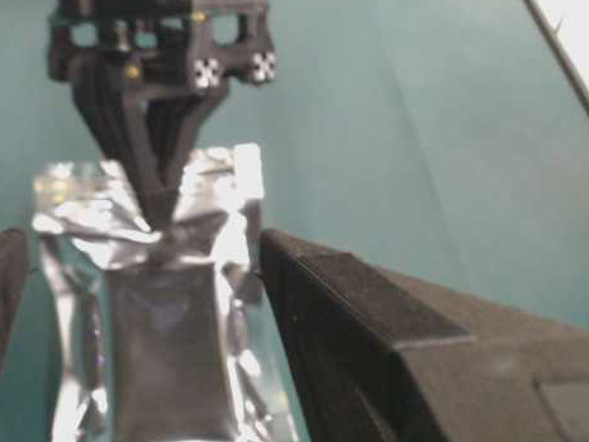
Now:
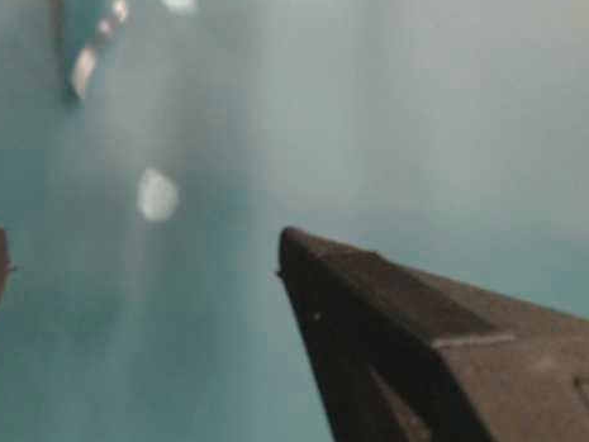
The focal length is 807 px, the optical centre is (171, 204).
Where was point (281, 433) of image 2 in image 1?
out of view
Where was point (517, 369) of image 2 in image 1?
on the gripper
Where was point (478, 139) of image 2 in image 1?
hidden
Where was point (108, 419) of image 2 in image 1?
out of view
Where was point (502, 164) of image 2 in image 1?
hidden
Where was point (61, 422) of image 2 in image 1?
out of view
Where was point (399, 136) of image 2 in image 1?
hidden
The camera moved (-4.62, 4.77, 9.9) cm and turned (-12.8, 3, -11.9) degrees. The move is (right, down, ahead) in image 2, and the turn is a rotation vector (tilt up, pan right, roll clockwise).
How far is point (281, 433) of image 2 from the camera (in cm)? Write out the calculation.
Match in image 1: out of view, so can't triangulate
Estimated depth ≈ 24.7 cm
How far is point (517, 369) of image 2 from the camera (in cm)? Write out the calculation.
Match in image 1: it moves with the camera, so can't triangulate
Estimated depth ≈ 8.0 cm
